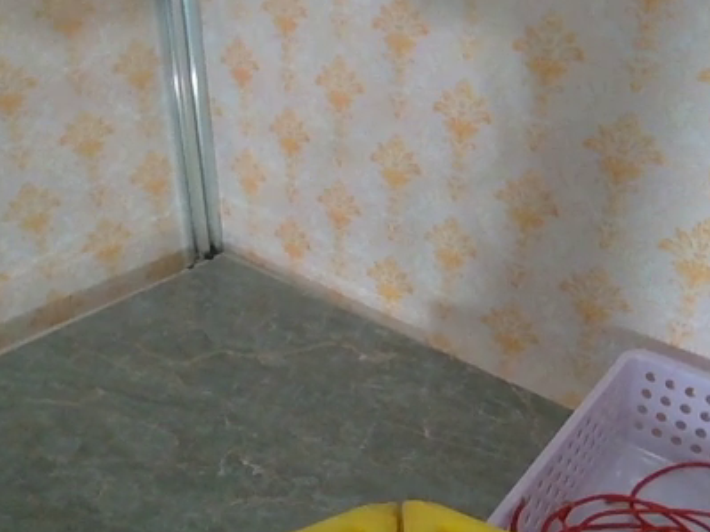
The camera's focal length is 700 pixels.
Prompt: Along the viewing direction, how far away is the spot at (395, 184)?
Response: Roughly 66 centimetres from the viewpoint.

Prompt: Which is nearer to the camera, would you say: the spot at (198, 504) or the spot at (296, 15)?
Response: The spot at (198, 504), by the look of it.

Prompt: How far is the spot at (395, 184) to the spot at (239, 424)?
Response: roughly 26 centimetres

Prompt: I'm wondering how far the spot at (666, 155) is from the spot at (198, 504).
Response: About 41 centimetres apart.

